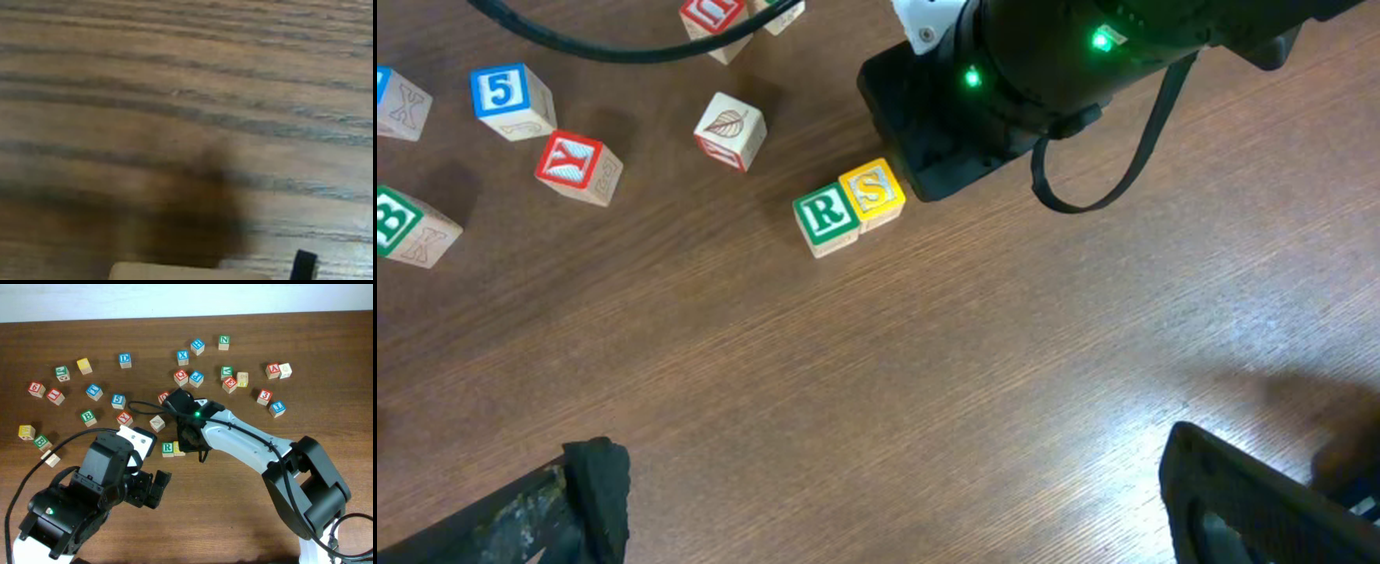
1. How far back from the lens is pixel <105, 262> (cm)? Number only.
11.3
2. Pixel <151, 194> from pixel <67, 166>, distance (cm)? Number only.
1.8
3. What's the distance from my viewpoint to pixel <258, 159> (cm)? Number only.
10.9
4. Checking: how far is pixel <82, 106> from my camera right now (cm)? Number only.
10.5
